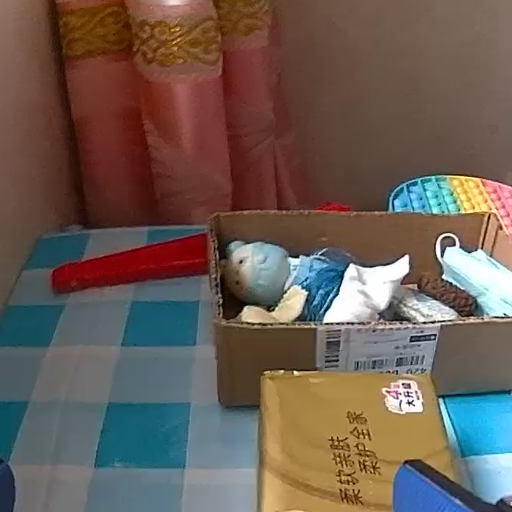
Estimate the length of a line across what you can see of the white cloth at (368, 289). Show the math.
Actual size ≈ 3.6 cm
Endpoints: (343, 278), (392, 301)
Size in the image = √((392 − 343)² + (301 − 278)²) = 54 px
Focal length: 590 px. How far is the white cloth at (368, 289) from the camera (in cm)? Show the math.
Distance from the camera = focal length × actual size / size in the image = 590 × 3.6 / 54 = 39.3 cm
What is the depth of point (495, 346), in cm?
33.3
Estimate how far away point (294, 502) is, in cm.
24.1
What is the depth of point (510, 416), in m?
0.35
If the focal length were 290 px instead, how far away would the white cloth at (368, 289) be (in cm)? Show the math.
Distance from the camera = focal length × actual size / size in the image = 290 × 3.6 / 54 = 19.3 cm
